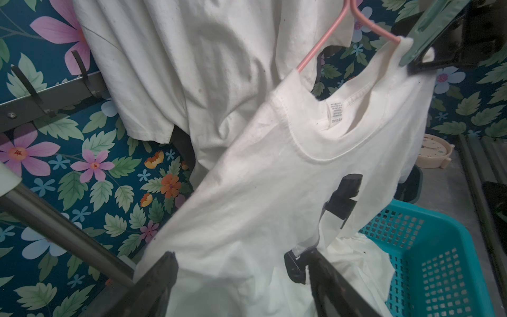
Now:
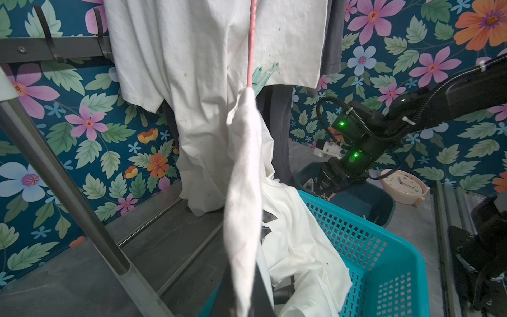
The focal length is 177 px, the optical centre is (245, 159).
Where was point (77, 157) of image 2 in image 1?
[92, 201]
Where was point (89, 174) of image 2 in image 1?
[107, 214]
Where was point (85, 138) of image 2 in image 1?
[95, 180]
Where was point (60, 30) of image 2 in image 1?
[44, 81]
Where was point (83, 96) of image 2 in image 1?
[83, 140]
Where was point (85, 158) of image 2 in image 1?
[100, 199]
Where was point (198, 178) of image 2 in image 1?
hidden
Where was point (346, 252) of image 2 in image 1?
[379, 235]
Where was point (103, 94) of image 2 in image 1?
[102, 133]
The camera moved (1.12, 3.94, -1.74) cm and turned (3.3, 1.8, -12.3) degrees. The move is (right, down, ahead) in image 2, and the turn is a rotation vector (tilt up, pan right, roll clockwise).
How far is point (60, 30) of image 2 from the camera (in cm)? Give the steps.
Same point in image 1: (44, 81)
Lens distortion: small, but non-square pixels can throw off triangulation
Depth ≈ 31.5 cm
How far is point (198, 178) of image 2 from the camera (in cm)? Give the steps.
Same point in image 1: hidden, so can't triangulate
Depth ≈ 45.4 cm
